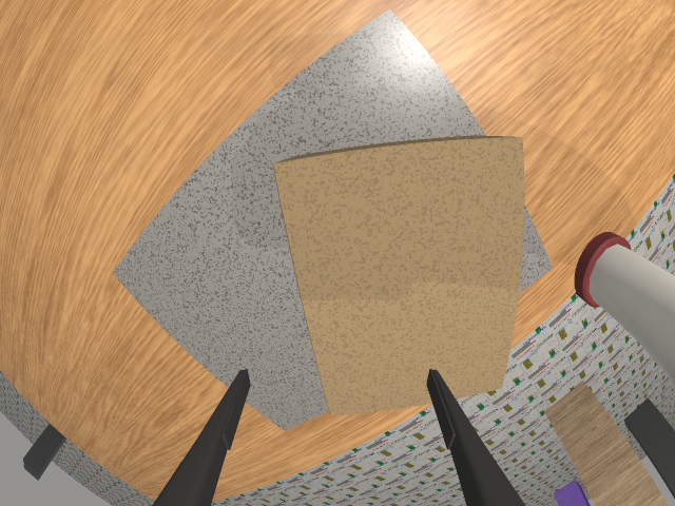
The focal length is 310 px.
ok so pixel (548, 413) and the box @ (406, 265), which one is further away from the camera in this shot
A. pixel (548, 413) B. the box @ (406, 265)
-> A
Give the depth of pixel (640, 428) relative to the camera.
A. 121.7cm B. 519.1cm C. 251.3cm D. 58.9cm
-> A
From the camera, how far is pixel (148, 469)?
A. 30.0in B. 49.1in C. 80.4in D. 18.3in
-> D
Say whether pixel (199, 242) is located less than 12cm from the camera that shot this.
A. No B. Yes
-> A
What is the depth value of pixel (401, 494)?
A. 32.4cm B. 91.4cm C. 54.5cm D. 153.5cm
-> D
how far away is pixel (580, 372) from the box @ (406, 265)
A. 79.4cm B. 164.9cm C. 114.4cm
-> B
